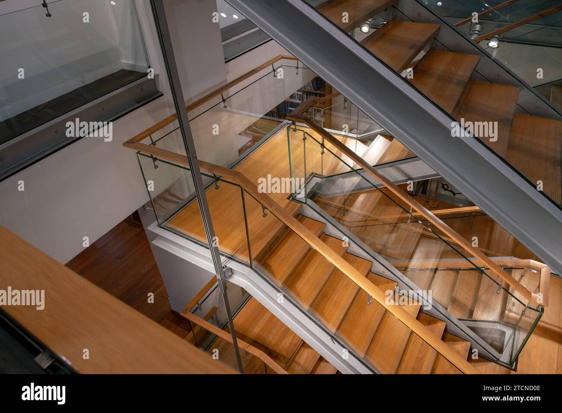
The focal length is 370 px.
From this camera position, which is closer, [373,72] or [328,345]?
[373,72]

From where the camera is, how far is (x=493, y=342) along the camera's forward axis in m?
2.88

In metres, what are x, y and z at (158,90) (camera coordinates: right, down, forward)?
(-1.11, -1.05, 3.31)

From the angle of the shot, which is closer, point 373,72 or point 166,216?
point 373,72

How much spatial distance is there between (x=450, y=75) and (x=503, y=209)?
0.85 metres

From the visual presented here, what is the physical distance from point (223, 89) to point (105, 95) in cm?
111

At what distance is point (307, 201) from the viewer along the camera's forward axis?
328 cm

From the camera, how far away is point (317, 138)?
2.84 m

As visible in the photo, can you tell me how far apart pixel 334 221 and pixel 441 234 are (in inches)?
34.0

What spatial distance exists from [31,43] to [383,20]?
90.3 inches

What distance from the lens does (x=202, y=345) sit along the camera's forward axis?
153 inches

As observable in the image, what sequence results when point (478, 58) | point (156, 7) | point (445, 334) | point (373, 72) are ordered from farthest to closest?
point (445, 334), point (478, 58), point (373, 72), point (156, 7)

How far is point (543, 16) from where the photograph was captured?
2.53 m

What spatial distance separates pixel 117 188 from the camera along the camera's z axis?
3.25 meters

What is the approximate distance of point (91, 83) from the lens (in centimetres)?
287

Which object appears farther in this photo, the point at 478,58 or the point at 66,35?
the point at 66,35

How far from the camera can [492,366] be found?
2.96m

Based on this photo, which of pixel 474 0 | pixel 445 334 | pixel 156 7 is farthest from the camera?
pixel 445 334

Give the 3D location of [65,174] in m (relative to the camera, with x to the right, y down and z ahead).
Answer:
(-1.64, -0.25, 2.78)

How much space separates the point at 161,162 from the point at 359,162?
5.09 feet

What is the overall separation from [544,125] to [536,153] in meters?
0.47

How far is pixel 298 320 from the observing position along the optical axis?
9.86ft

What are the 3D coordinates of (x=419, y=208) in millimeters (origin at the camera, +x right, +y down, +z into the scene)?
(1050, 16, 2779)
